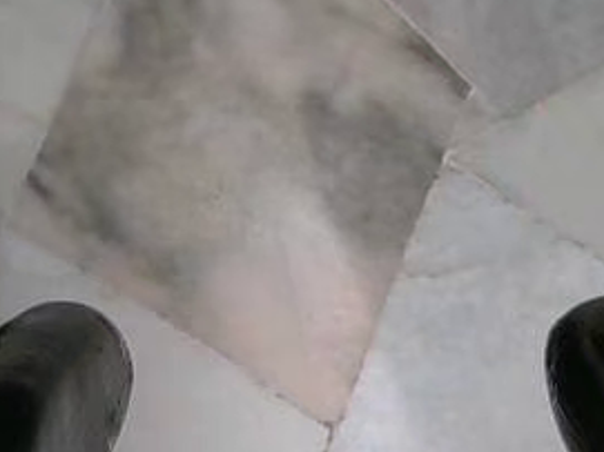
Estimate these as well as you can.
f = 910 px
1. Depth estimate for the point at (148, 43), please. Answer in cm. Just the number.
73.7
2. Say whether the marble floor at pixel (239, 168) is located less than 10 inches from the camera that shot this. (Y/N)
N
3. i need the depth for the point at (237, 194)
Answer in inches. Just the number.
27.6
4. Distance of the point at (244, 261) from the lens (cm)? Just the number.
68.5
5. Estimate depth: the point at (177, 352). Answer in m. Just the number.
0.665
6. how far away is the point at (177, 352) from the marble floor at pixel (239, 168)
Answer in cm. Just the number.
15.1
